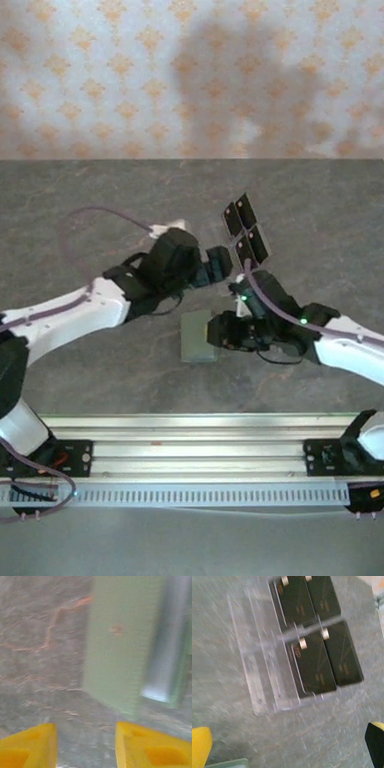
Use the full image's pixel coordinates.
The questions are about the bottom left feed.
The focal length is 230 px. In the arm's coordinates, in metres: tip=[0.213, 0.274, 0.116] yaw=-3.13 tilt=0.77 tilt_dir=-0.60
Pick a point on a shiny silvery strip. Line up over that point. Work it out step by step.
Shiny silvery strip: pixel (169, 637)
Spot straight below the gripper: (169, 686)
Gap right in the picture ~ -0.001 m
Gap up in the picture ~ 0.037 m
Picture right, in the arm's axes = (cos(yaw), sin(yaw)) = (cos(-3.13), sin(-3.13)) = (-1.000, -0.012)
Picture up, in the arm's axes = (-sin(yaw), cos(yaw)) = (0.012, -1.000)
Move = gap right * picture right + gap up * picture up = -0.001 * (-1.000, -0.012) + 0.037 * (0.012, -1.000) = (0.001, -0.037) m
Target = tip + move = (0.213, 0.274) + (0.001, -0.037) = (0.214, 0.237) m
Distance to move = sqrt(0.001**2 + (-0.037)**2) = 0.037 m
Lined up before moving (within 0.02 m)? 0.037 >= 0.02, so no
